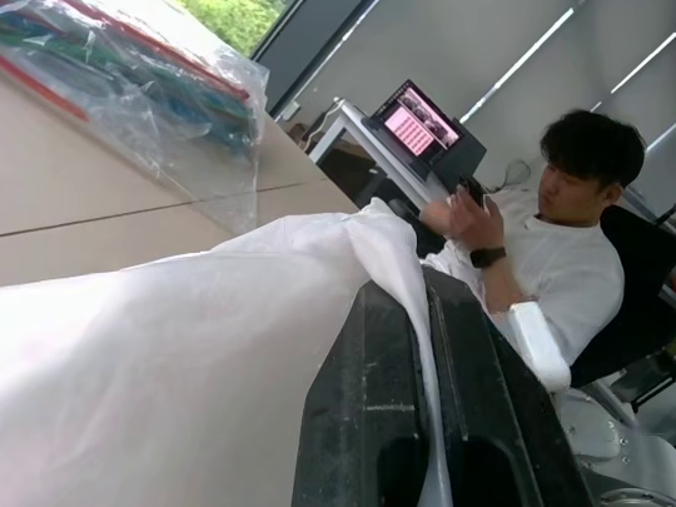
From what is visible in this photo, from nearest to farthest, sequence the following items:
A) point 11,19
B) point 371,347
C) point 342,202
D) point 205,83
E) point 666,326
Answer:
1. point 371,347
2. point 11,19
3. point 205,83
4. point 342,202
5. point 666,326

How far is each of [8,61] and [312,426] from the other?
39.9 centimetres

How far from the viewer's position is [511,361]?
2.65 inches

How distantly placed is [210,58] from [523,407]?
1.836 feet

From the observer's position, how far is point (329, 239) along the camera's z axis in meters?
0.10

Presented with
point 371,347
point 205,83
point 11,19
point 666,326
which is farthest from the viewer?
point 666,326

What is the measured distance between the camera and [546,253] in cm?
110.9

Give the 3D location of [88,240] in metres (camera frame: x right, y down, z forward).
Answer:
(-0.148, -0.007, 0.297)

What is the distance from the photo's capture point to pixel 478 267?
104.2 centimetres

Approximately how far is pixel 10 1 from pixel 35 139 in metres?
0.12

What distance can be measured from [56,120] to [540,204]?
1.04 metres

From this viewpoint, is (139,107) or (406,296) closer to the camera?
(406,296)

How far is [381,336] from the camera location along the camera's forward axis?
2.75 inches

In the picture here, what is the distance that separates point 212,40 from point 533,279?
0.82 m

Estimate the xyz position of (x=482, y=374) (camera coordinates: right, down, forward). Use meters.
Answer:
(0.019, 0.016, 0.063)

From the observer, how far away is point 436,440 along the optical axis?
0.06 metres

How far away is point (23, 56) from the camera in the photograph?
0.36 metres

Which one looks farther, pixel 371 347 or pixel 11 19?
pixel 11 19

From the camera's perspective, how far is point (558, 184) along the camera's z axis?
1069 mm

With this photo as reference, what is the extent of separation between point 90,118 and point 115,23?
0.368 ft

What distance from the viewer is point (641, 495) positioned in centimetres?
24.1

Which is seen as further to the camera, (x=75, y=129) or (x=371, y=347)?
(x=75, y=129)

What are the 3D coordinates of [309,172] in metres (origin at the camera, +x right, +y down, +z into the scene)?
(-0.038, -0.113, 0.688)
